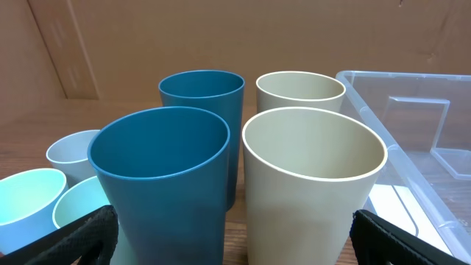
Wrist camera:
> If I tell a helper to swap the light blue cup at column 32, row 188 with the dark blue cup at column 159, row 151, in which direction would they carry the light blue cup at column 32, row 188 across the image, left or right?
right
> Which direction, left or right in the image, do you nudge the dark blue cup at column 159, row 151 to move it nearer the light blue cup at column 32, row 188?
left
